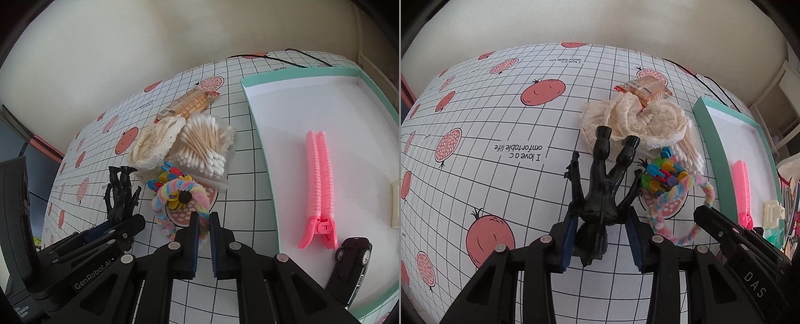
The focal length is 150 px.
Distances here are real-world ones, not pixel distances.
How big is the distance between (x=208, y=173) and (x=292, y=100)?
0.497 feet

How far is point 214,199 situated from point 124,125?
305 mm

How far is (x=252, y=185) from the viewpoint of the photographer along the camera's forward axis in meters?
0.145

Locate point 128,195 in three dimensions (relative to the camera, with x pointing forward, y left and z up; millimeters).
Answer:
(152, 79, -22)

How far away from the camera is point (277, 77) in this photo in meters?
0.163

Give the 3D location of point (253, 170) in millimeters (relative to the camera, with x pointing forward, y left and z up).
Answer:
(150, -53, 5)

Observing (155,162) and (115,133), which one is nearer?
(155,162)

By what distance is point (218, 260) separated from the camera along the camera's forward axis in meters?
0.069

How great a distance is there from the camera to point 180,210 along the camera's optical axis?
0.541 feet

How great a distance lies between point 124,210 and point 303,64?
0.381 metres

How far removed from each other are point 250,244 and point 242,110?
0.548ft

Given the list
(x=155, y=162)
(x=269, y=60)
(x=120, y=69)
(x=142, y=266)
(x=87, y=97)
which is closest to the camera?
(x=142, y=266)

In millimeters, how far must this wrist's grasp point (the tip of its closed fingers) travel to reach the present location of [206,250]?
36

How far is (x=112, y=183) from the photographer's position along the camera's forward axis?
6.05 inches

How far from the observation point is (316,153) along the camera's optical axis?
0.103 m

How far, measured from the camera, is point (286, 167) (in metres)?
0.134

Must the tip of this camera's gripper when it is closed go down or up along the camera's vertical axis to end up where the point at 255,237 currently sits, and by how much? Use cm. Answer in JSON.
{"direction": "down", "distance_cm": 1.8}

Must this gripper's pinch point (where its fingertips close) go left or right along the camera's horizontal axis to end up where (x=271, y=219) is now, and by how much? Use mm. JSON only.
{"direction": "right", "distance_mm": 61}

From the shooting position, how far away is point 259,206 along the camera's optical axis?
13.3 centimetres

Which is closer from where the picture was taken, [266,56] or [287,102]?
[287,102]

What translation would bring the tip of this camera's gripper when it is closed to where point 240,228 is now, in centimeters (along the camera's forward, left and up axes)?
(0.3, -3.4, -1.1)

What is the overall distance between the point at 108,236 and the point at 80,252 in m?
0.029

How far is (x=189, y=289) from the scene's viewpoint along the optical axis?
0.399ft

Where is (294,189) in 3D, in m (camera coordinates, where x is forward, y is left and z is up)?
(0.123, -0.085, -0.013)

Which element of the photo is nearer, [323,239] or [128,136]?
[323,239]

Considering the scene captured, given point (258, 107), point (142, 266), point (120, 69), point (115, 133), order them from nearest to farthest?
point (142, 266) < point (258, 107) < point (115, 133) < point (120, 69)

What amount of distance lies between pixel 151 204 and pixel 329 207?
7.53 inches
